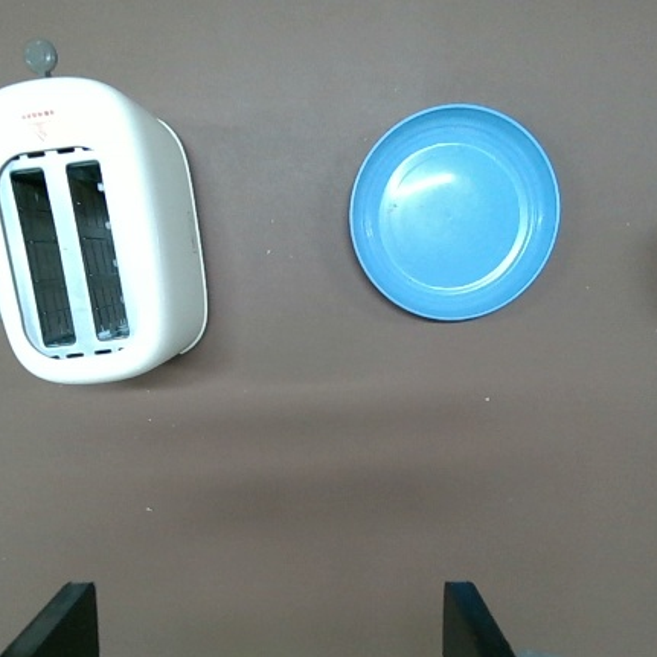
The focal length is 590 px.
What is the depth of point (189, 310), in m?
0.512
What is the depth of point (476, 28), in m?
0.541
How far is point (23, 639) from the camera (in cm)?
12.1
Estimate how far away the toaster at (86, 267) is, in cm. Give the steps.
Real size ~ 21.6 cm
Edges: (86, 80), (86, 383)
Size in the image = 383 - 80 = 303 px
Depth = focal length * real size / size in the image = 590 * 21.6 / 303 = 42.1 cm
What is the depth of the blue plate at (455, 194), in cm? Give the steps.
Real size ~ 19.6 cm
Edges: (455, 105), (455, 319)
Size in the image = 319 - 105 = 214 px
Depth = focal length * real size / size in the image = 590 * 19.6 / 214 = 54.0 cm
